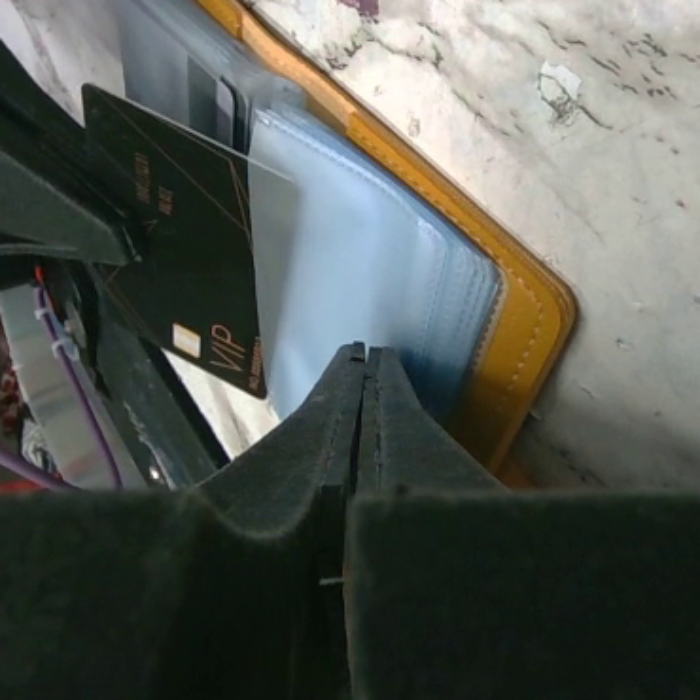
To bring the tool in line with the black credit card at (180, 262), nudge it left.
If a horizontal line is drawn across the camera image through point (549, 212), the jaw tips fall below it.
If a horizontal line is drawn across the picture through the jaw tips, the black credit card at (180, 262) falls above it.
